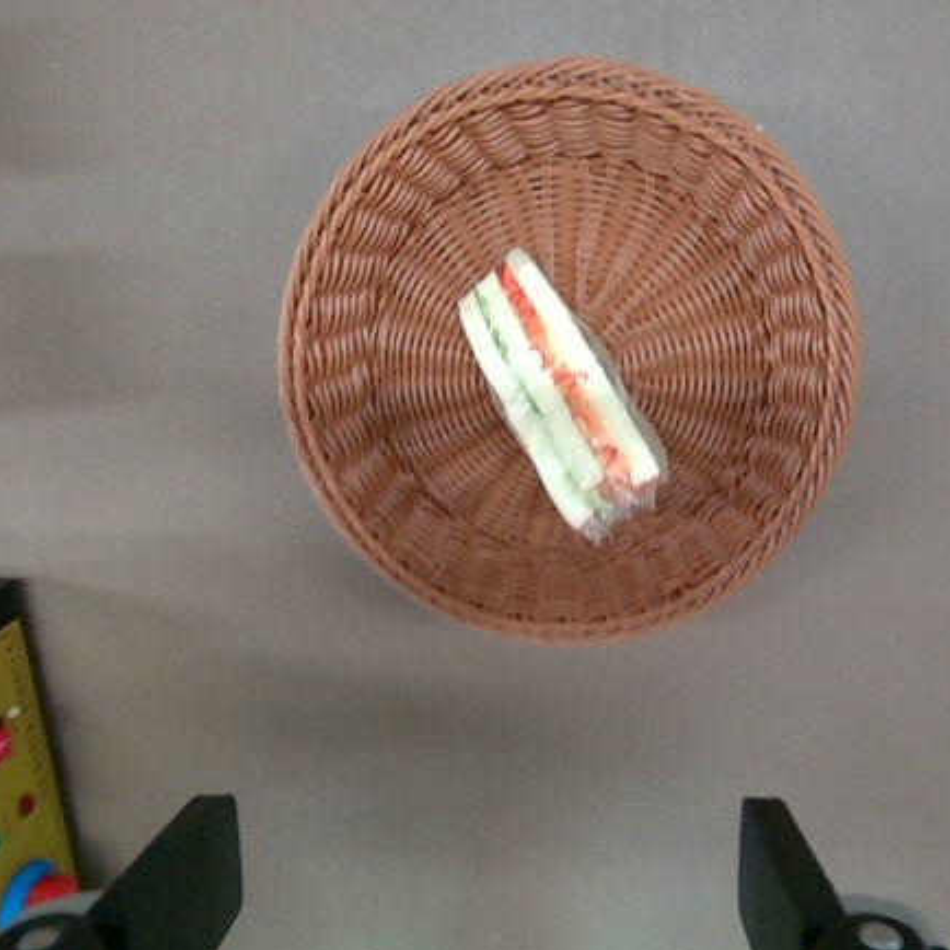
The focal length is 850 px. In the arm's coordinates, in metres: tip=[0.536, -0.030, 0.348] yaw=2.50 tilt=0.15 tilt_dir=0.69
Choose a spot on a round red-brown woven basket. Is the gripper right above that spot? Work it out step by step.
Round red-brown woven basket: pixel (751, 198)
Going straight down, the gripper lands at: (547, 496)
Error right in the image ≈ 0.098 m
Error up in the image ≈ 0.128 m
Image right, in the arm's axes = (cos(yaw), sin(yaw)) = (cos(2.50), sin(2.50)) = (-0.801, 0.598)
Image up, in the arm's axes = (-sin(yaw), cos(yaw)) = (-0.598, -0.801)
Move = error right · image right + error up · image up = 0.098 · (-0.801, 0.598) + 0.128 · (-0.598, -0.801) = (-0.155, -0.044) m
Target = tip + move = (0.536, -0.030) + (-0.155, -0.044) = (0.381, -0.074) m
Length of the move = √((-0.155)² + (-0.044)²) = 0.161 m
Lined up (within 0.02 m)? 0.161 ≥ 0.02, so no
